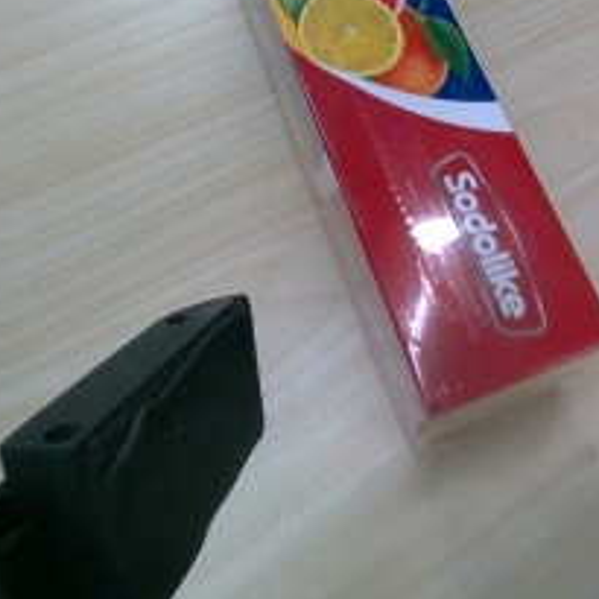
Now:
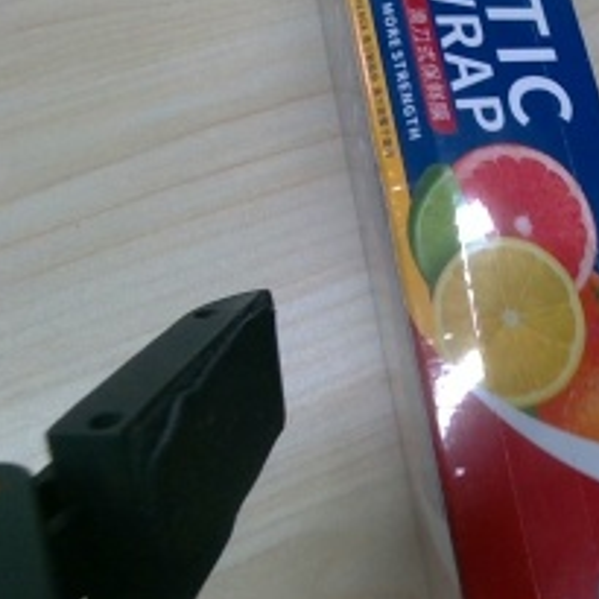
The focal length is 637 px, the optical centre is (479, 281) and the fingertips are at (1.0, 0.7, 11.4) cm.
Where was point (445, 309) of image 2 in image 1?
[306, 30]
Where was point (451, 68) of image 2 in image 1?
out of view
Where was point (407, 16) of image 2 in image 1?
out of view
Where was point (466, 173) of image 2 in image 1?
out of view
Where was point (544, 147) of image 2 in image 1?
out of view
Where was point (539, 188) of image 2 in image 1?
out of view
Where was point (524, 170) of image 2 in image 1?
out of view
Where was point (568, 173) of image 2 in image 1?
out of view
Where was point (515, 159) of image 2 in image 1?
out of view
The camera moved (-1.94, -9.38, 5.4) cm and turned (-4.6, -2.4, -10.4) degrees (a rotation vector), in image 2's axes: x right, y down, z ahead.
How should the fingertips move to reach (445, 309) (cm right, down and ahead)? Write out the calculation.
In image 1: (306, 30)
Lens distortion: small
Without the rotation = (306, 30) rotated by (4.6, 2.4, 10.4) degrees = (382, -54)
Disparity in y = -54 - 309 = -363 px
Pixels from centre = -54 - 281 = -335 px
Depth = (focal length × move down - pixels from centre × move ahead) / disparity = (637 × (-9.38) - (-335) × 5.4) / (-363) = (-5975.06 - (-1809)) / (-363) = -4166.06 / (-363) = 11.5 cm
Right of the camera = (x - centre x) × depth / focal length = (445 - 479) × 11.5 / 637 = -0.6 cm
Down from the camera = (y - centre y) × depth / focal length = (309 - 281) × 11.5 / 637 = 0.5 cm
From the fingertips = (right, down, depth) - fingertips = (-0.6, 0.5, 11.5) - (1.0, 0.7, 11.4) = (-1.6, -0.2, 0.1) cm
Between the fingers? yes
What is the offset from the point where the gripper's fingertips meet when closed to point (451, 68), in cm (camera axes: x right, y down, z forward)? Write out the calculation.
In image 1: out of view, so can't triangulate
Depth by eye ≈ 12.5 cm
Right of the camera = (x - centre x) × depth / focal length = (451 - 479) × 12.5 / 637 = -0.5 cm
Down from the camera = (y - centre y) × depth / focal length = (68 - 281) × 12.5 / 637 = -4.2 cm
From the fingertips = (right, down, depth) - fingertips = (-0.5, -4.2, 12.5) - (1.0, 0.7, 11.4) = (-1.5, -4.9, 1.1) cm
Between the fingers? no
